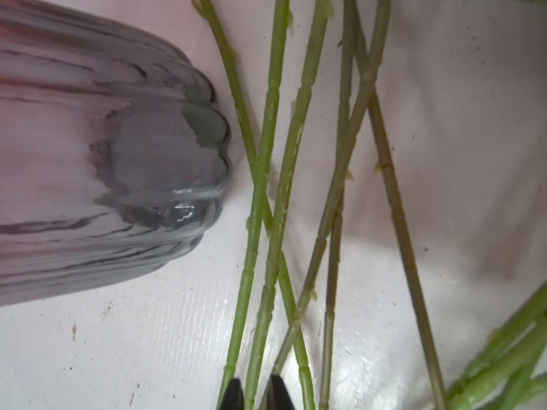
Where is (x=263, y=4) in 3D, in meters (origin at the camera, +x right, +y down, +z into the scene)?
(-0.005, -0.086, 0.150)

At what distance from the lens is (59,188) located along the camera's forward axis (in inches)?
3.21

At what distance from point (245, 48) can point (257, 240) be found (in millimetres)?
87

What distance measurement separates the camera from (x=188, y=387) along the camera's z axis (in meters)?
0.18

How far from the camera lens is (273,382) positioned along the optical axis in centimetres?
8.9

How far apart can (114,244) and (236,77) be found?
9.2 centimetres

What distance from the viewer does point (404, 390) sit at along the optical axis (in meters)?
0.15

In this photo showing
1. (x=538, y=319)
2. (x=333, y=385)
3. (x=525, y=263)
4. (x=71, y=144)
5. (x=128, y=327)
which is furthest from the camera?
(x=128, y=327)

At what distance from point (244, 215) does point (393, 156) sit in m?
0.07

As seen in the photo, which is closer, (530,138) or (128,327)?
(530,138)

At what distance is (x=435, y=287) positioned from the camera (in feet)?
0.46

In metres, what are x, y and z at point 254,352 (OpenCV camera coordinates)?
(-0.011, 0.071, 0.167)

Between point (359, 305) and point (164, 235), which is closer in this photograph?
point (164, 235)

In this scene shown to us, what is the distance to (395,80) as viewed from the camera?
13.8 cm

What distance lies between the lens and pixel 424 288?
14.1 cm

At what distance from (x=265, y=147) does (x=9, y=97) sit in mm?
102

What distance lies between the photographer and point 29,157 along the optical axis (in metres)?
0.07

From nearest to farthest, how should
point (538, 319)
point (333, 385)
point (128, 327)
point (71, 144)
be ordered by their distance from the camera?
point (71, 144) → point (538, 319) → point (333, 385) → point (128, 327)

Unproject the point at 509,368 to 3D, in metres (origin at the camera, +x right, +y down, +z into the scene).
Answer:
(0.077, 0.050, 0.113)

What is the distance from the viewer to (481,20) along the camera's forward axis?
12.8cm

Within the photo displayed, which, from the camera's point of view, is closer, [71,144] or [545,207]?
[71,144]

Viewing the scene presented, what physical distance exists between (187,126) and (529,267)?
13.9 cm

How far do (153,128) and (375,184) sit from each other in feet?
0.30
